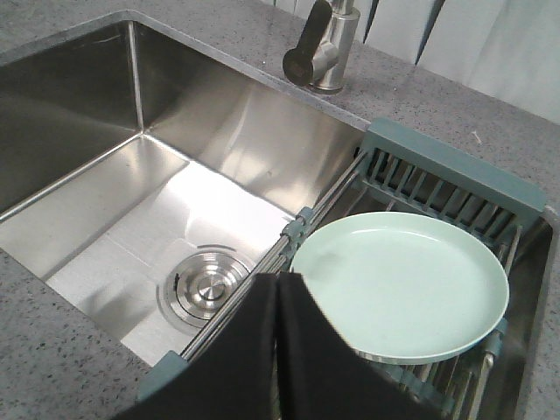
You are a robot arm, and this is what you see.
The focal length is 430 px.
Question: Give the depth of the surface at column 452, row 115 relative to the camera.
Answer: approx. 20.8 inches

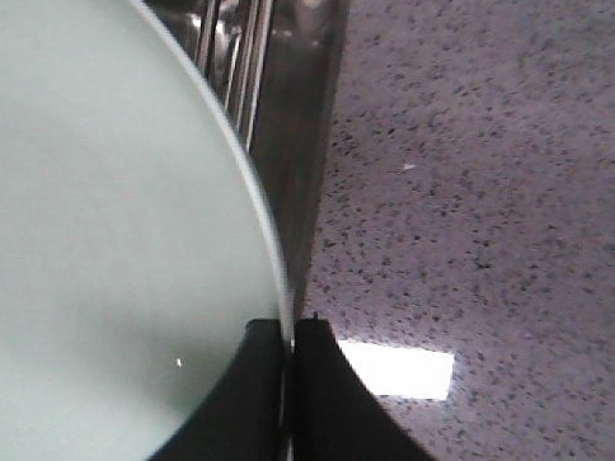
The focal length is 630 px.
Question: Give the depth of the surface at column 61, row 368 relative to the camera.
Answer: approx. 6.0 inches

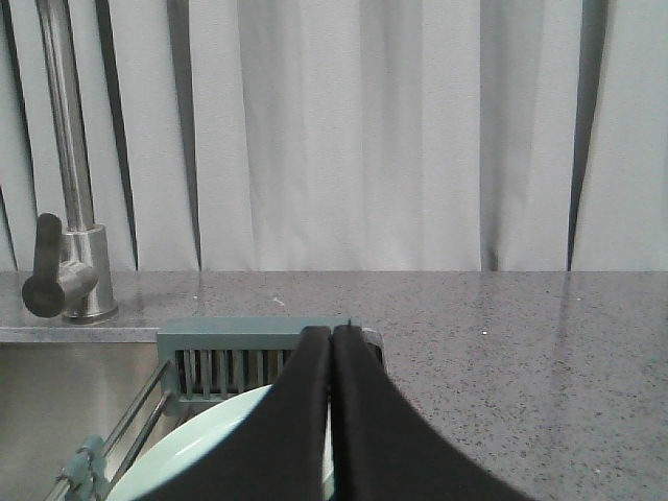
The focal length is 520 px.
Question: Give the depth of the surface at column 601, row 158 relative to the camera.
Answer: approx. 24.1 inches

